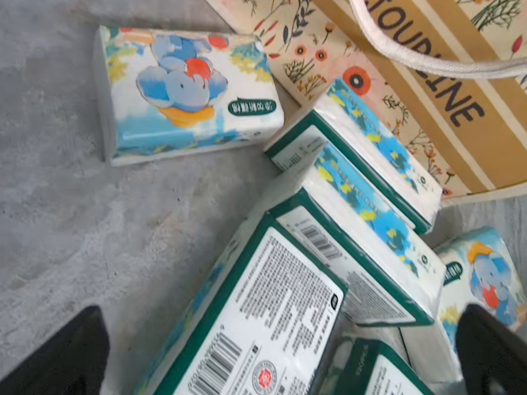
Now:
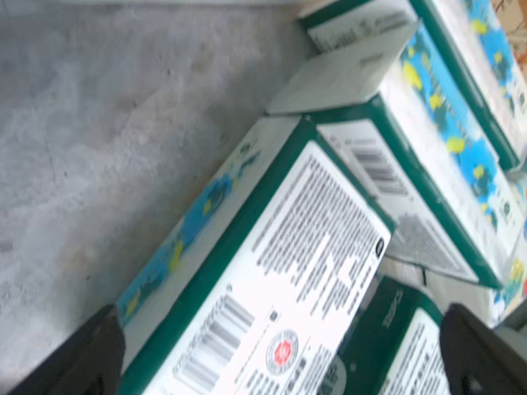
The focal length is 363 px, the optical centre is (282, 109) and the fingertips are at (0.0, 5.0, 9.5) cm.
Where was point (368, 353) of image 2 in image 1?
out of view
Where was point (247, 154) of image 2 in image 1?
[233, 246]
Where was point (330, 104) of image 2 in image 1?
[279, 201]
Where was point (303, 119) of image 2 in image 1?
[265, 214]
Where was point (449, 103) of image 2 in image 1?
[357, 188]
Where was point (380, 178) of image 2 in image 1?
[322, 247]
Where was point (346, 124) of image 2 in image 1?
[291, 212]
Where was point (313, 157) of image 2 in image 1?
[272, 237]
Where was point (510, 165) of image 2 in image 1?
[425, 228]
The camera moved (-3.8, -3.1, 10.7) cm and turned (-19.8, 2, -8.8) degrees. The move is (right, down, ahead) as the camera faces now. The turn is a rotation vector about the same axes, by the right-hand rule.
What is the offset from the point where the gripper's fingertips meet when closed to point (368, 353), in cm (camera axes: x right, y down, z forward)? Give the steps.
In image 1: out of view, so can't triangulate
Depth ≈ 21.4 cm
Right of the camera ≈ 5.1 cm
Down from the camera ≈ 13.5 cm
Offset = (right, down, depth) - fingertips = (5.1, 13.5, 21.4) - (0.0, 5.0, 9.5) = (5.1, 8.5, 11.9) cm
Between the fingers? no
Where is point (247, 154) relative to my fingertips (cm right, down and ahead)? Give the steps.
In image 1: (233, 246)
Lens distortion: small, but non-square pixels can throw off triangulation
Depth ≈ 19.1 cm
Right of the camera ≈ -1.8 cm
Down from the camera ≈ 2.2 cm
Offset = (right, down, depth) - fingertips = (-1.8, 2.2, 19.1) - (0.0, 5.0, 9.5) = (-1.8, -2.8, 9.6) cm
Between the fingers? no
